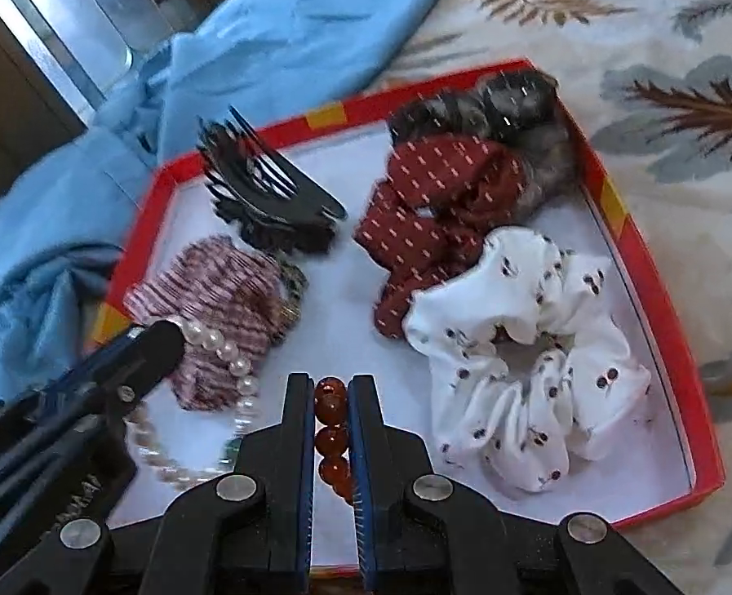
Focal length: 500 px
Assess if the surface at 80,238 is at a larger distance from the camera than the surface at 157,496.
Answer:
Yes
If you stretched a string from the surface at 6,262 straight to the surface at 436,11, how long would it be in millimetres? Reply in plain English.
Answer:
The surface at 6,262 and the surface at 436,11 are 446 millimetres apart.
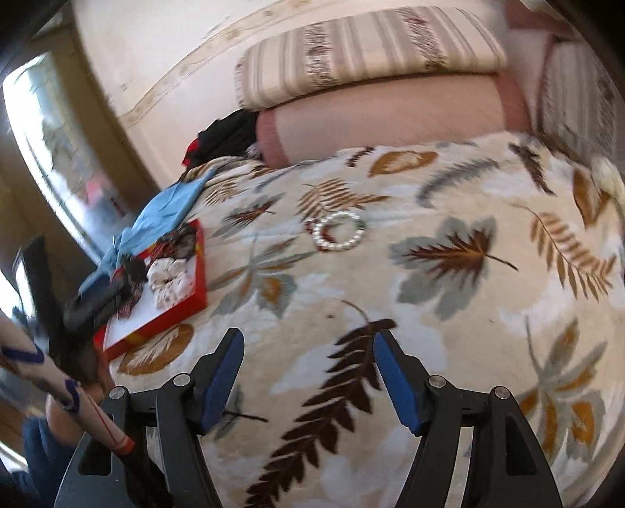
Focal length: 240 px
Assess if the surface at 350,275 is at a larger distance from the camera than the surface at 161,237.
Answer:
No
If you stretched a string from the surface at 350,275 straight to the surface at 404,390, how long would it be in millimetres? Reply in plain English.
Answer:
The surface at 350,275 and the surface at 404,390 are 198 millimetres apart.
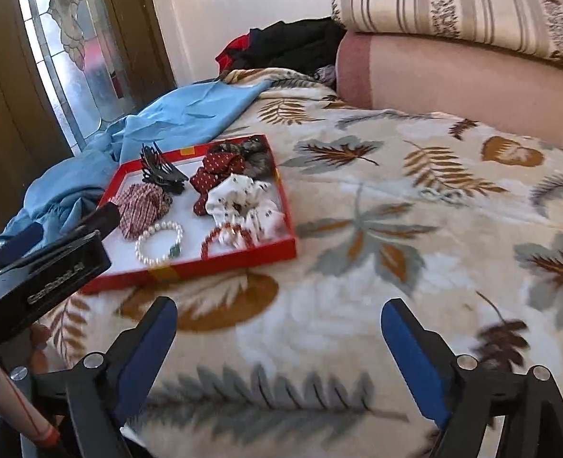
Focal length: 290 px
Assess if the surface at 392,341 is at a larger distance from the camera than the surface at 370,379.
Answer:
No
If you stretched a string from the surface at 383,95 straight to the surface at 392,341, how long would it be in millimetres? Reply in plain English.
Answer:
The surface at 383,95 and the surface at 392,341 are 647 millimetres apart.
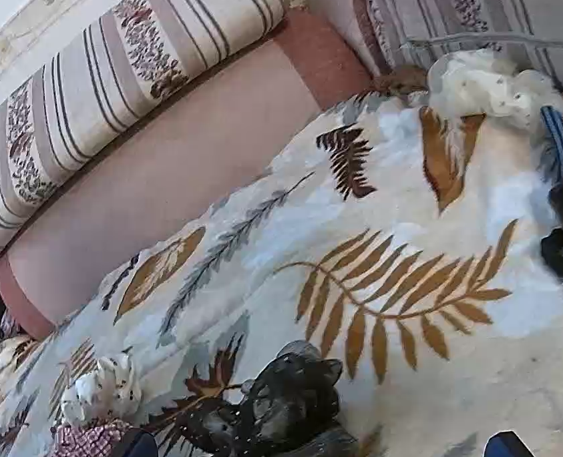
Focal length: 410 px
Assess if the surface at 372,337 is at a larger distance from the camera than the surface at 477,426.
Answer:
Yes
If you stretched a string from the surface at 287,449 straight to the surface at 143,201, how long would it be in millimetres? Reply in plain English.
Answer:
The surface at 287,449 and the surface at 143,201 are 567 millimetres apart.
